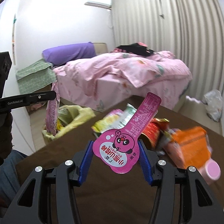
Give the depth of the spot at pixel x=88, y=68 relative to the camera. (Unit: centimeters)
70.0 cm
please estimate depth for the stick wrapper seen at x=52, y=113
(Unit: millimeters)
191 mm
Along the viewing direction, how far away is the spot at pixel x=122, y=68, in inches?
21.1 in
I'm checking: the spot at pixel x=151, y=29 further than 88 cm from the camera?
Yes
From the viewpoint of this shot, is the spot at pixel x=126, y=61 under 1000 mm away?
Yes
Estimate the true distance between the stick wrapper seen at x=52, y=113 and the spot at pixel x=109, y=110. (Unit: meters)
0.254 m
